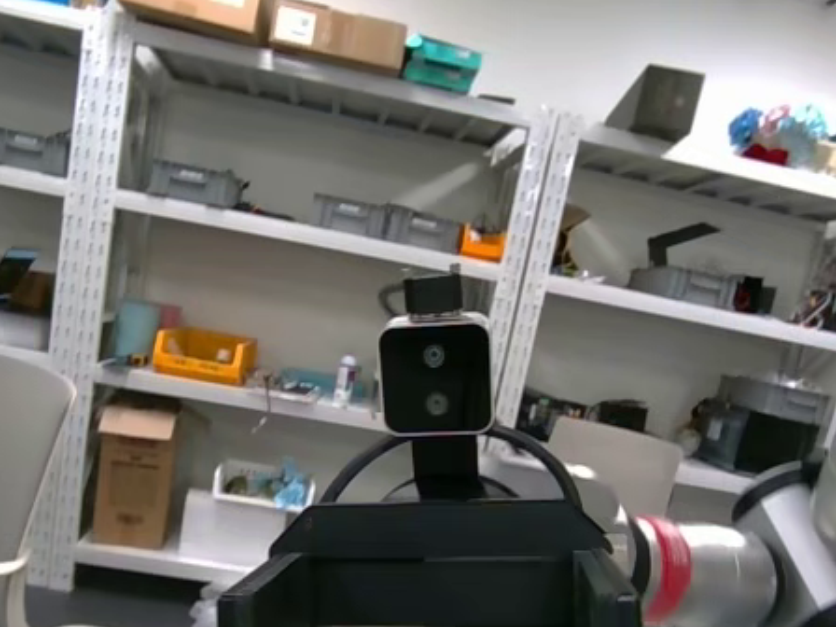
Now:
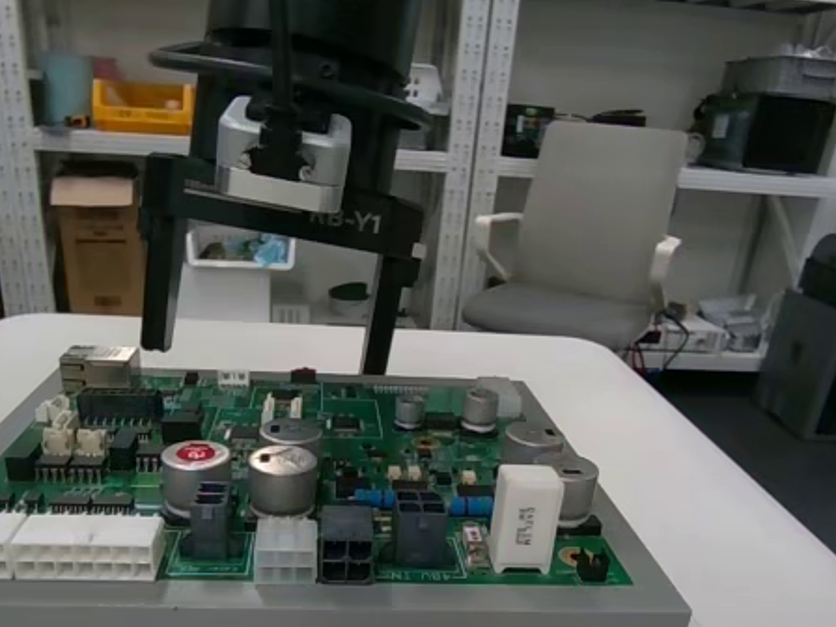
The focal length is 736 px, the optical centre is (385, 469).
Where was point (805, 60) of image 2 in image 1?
[789, 390]
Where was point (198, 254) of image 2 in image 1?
[222, 487]
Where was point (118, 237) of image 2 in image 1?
[152, 463]
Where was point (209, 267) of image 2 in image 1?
[230, 502]
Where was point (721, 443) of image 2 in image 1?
out of view
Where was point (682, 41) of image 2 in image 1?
[682, 352]
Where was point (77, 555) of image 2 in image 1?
out of view
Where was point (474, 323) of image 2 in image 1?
hidden
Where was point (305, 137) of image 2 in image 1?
out of view
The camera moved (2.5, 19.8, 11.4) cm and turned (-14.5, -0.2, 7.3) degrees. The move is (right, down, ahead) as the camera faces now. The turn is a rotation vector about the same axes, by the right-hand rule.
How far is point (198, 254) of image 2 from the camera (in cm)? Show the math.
In image 1: (222, 487)
Lens distortion: small
Corrected for the turn = (222, 487) rotated by (14.5, 0.2, -7.3) degrees = (213, 320)
Shift in y = 320 − 254 = 66 px
Pixels from centre = 320 − 469 = -149 px
Depth = (focal length × move down − pixels from centre × move ahead) ÷ shift = (736 × 19.8 − (-149) × 11.4) ÷ 66 = (14572.8 − (-1698.6)) ÷ 66 = 16271.4 ÷ 66 = 246.5 cm
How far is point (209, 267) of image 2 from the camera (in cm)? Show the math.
In image 1: (230, 502)
Lens distortion: small
Corrected for the turn = (230, 502) rotated by (14.5, 0.2, -7.3) degrees = (223, 334)
Shift in y = 334 − 267 = 67 px
Pixels from centre = 334 − 469 = -135 px
Depth = (focal length × move down − pixels from centre × move ahead) ÷ shift = (736 × 19.8 − (-135) × 11.4) ÷ 67 = (14572.8 − (-1539)) ÷ 67 = 16111.8 ÷ 67 = 240.5 cm
